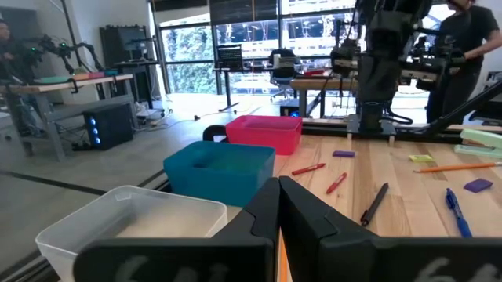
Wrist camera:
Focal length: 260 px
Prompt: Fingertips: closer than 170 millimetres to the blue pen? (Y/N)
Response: N.

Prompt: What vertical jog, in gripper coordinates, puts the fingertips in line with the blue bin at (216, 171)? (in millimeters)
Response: 127 millimetres down.

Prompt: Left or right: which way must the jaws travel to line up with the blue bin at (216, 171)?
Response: Left.

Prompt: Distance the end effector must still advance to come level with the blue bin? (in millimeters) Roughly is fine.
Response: 273 millimetres.

